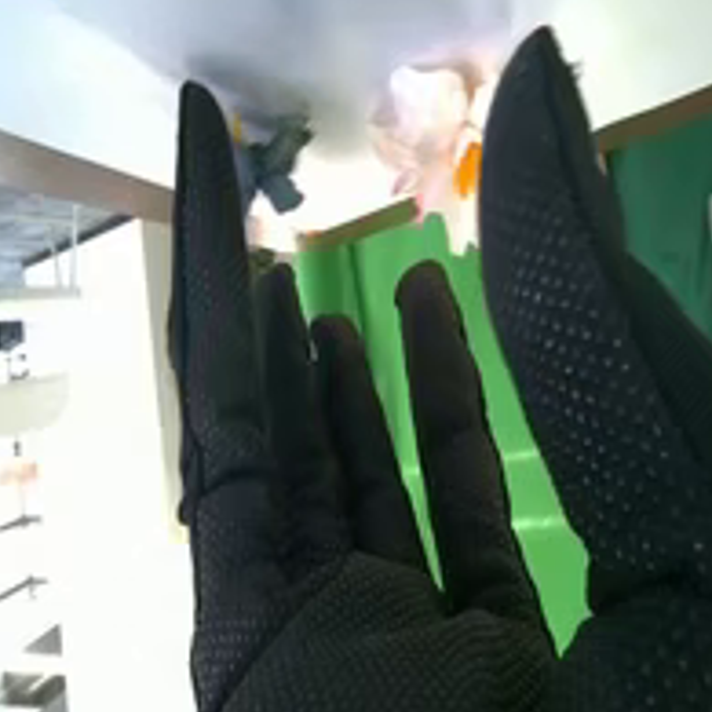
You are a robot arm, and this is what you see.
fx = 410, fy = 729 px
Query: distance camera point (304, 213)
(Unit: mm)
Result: 247
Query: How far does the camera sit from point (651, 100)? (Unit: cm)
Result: 19.7
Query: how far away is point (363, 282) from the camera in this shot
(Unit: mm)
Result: 1425
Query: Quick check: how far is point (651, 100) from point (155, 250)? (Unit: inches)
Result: 141.8
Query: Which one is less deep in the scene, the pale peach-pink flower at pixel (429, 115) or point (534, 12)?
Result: point (534, 12)
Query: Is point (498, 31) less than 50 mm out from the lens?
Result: no
